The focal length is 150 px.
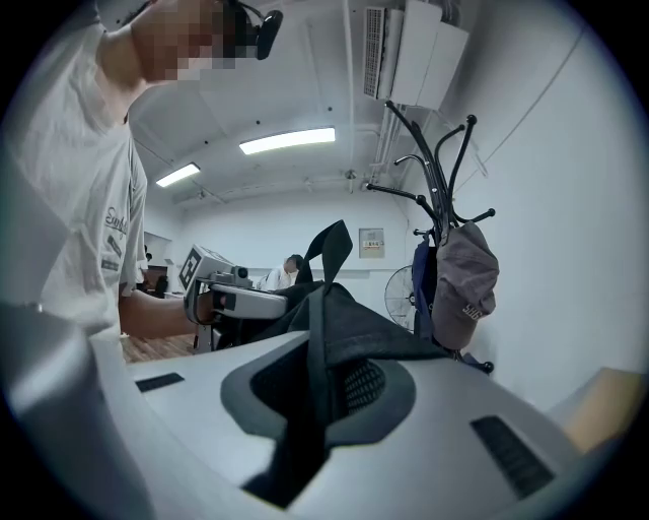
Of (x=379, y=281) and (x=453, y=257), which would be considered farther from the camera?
(x=379, y=281)

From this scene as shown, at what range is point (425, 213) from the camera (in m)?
1.907

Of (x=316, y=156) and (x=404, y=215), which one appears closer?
(x=316, y=156)

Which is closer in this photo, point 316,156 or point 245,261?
point 316,156

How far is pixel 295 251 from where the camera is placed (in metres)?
2.730

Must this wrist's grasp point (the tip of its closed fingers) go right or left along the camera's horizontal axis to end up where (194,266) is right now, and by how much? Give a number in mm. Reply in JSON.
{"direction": "left", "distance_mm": 164}

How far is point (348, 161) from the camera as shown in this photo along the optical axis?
2238 mm

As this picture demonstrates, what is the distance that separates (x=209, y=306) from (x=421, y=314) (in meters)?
0.438

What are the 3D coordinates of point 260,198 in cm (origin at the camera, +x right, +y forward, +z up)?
(-135.6, 296.9, 124.6)

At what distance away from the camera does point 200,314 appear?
0.157 metres

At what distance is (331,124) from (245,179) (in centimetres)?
193.9

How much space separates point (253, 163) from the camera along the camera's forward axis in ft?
7.512

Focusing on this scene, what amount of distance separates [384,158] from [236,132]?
2270 mm

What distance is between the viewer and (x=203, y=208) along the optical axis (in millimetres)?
3163

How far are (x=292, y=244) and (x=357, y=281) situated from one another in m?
1.336

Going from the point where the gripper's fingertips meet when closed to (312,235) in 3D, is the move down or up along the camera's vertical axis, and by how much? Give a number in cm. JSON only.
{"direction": "up", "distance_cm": 46.2}

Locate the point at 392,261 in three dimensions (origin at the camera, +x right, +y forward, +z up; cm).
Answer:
(119.3, 254.0, -6.6)

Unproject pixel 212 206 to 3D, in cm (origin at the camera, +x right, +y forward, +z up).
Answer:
(-271.3, 312.5, 123.6)

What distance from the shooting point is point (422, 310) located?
0.336 meters

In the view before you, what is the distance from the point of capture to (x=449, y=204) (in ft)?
0.980

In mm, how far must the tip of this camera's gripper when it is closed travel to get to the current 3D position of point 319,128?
1918

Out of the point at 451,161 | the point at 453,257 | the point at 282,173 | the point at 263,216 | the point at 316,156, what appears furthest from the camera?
the point at 263,216

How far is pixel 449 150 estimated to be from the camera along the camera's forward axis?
114.2 centimetres

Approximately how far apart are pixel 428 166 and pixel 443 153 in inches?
64.77

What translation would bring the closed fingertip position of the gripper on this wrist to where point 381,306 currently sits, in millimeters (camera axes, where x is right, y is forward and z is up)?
(984, 2355, -775)

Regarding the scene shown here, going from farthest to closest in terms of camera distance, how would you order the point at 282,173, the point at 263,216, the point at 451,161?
the point at 263,216 → the point at 282,173 → the point at 451,161

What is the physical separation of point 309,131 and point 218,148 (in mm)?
1745
